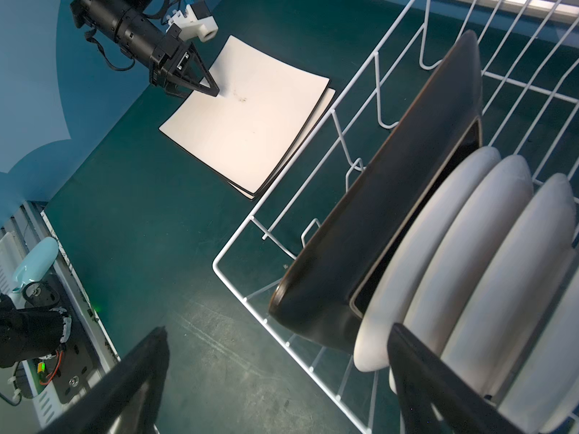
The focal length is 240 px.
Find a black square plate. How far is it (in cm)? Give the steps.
Location: (374, 233)
Opposite edges: (307, 338), (479, 51)
Size in pixels = √((479 − 307)² + (338 − 51)²) = 335 px
True size ≈ 19.6 cm
Distance from the camera = focal length × true size ÷ size in pixels = 240 × 19.6 ÷ 335 = 14.0 cm
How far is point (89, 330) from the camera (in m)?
0.401
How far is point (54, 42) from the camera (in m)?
0.462
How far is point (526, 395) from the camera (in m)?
0.119
